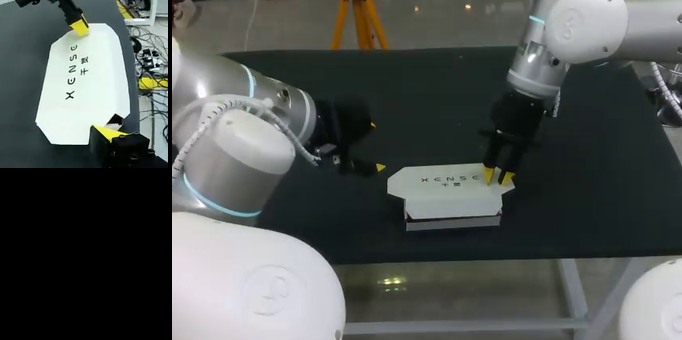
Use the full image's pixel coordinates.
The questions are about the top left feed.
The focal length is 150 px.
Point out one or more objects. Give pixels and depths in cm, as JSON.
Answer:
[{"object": "box", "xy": [84, 85], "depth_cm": 23.6}]

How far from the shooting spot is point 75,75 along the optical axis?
0.837 ft

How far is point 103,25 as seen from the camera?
288mm

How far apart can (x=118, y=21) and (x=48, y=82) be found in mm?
294

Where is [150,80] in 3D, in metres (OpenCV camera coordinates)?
(0.543, -0.016, 1.116)

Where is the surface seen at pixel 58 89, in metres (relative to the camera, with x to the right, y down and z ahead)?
(-0.045, 0.009, 0.257)

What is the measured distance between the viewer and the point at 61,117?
0.225 metres

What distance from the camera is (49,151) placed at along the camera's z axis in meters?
0.249

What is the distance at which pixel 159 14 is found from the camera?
1.458 metres

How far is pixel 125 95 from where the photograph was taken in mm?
220

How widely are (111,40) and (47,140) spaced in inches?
8.60

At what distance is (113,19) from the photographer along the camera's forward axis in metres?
0.429

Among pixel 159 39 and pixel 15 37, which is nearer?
pixel 15 37

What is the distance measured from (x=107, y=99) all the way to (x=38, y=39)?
1.013 feet

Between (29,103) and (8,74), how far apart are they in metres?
0.118

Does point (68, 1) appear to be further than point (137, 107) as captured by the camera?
No

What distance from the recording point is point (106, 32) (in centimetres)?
27.5

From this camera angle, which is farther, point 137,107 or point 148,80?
point 148,80
